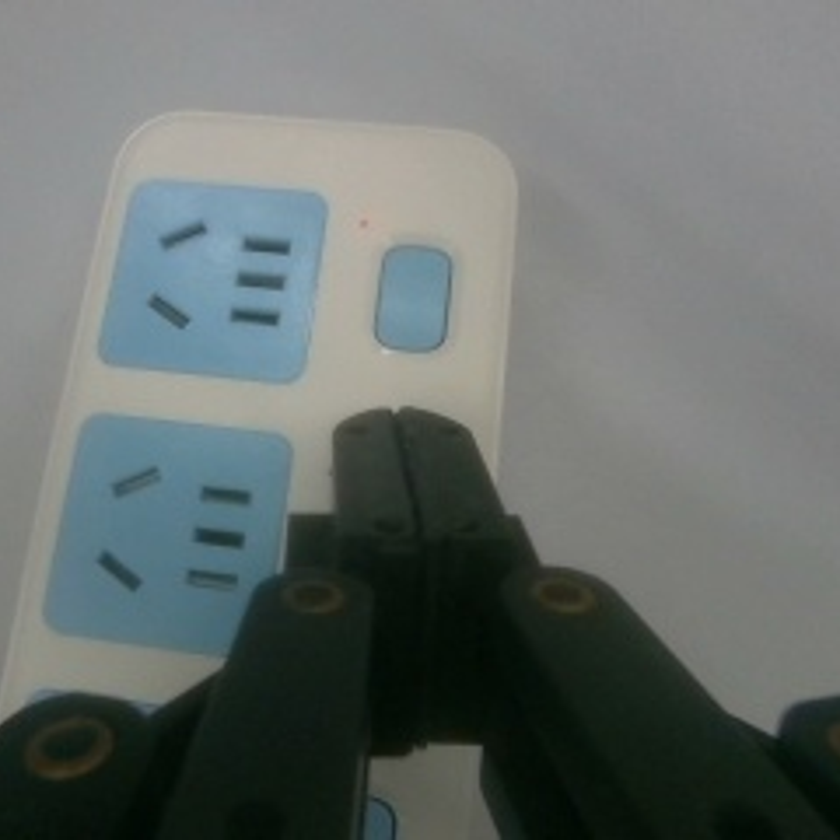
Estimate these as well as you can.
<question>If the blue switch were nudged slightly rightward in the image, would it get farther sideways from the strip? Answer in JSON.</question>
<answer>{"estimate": "yes"}</answer>
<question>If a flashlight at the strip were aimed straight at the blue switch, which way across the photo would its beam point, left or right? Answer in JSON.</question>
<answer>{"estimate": "right"}</answer>
